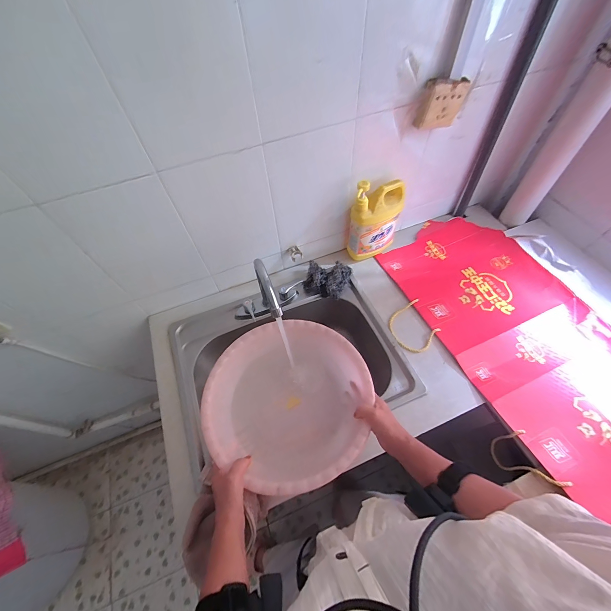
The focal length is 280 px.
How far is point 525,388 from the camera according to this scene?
0.651 meters

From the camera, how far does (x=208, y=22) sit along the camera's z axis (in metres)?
0.403

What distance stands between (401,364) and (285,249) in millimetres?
434

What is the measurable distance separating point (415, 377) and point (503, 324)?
307 millimetres

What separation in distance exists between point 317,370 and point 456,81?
66.4 centimetres

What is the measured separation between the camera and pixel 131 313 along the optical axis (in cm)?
78.9

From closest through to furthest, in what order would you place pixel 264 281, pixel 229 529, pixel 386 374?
pixel 229 529
pixel 264 281
pixel 386 374

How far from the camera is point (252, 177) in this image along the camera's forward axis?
1.956ft

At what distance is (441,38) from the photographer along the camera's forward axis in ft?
1.740

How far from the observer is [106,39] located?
0.373 meters

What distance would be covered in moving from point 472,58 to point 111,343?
1.116m

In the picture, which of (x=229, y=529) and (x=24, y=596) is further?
(x=24, y=596)

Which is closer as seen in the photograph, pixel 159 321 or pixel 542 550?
pixel 542 550

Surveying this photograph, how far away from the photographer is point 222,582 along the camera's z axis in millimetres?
351

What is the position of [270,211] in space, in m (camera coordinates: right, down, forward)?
(-0.083, -0.224, 0.677)

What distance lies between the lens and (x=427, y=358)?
69.1 centimetres

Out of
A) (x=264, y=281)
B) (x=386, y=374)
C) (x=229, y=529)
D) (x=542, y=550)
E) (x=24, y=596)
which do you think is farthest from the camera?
(x=24, y=596)

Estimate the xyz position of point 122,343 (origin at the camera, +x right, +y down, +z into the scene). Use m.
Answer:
(-0.542, 0.112, 0.842)

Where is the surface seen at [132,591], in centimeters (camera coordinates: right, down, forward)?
(-64.0, 105.8, 105.2)

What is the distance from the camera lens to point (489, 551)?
0.199 meters

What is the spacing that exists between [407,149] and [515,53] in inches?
10.49

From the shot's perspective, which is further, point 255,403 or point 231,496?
point 255,403

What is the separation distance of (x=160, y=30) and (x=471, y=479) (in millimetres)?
766
